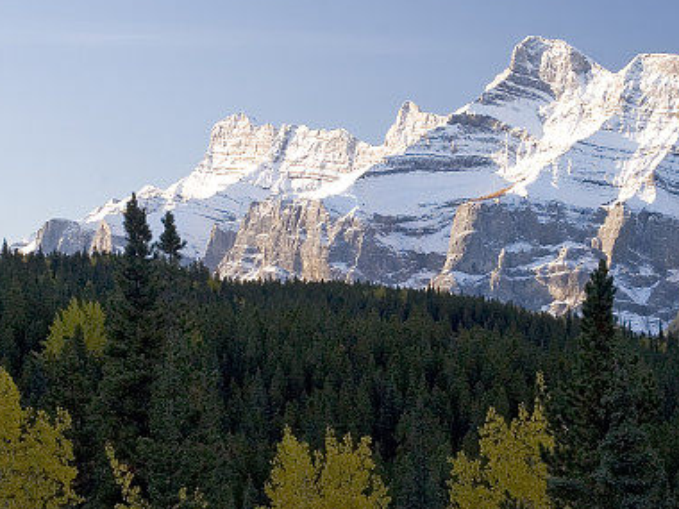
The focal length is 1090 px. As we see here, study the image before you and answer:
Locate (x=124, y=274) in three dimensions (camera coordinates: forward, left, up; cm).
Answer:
(4246, 831, -79)

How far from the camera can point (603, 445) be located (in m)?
23.6

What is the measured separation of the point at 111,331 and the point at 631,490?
76.4 ft

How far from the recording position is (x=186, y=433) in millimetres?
37713

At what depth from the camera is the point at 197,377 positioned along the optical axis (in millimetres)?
43057

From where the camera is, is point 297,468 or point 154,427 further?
point 154,427

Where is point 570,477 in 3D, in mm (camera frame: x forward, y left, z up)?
(24550, -5279, -5095)

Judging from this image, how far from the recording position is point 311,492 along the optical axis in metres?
28.0

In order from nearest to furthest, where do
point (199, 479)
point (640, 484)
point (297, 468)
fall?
point (640, 484) → point (297, 468) → point (199, 479)

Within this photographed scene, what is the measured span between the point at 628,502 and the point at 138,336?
2302 centimetres

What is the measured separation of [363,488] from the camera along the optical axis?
28.8 metres

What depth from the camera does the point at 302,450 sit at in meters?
28.7

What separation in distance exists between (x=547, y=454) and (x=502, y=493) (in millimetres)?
1485

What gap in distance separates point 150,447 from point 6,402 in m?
6.74

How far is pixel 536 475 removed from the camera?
87.1ft

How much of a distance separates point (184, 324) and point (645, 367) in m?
27.0

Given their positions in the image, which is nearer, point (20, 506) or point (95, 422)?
point (20, 506)

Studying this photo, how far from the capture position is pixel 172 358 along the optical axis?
131 feet

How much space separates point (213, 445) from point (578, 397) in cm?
2072

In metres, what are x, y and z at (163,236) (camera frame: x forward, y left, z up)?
(51.16, 8.17, 0.79)

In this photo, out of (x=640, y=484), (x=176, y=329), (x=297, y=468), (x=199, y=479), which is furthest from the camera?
(x=176, y=329)

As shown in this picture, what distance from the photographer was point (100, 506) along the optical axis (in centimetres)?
3677
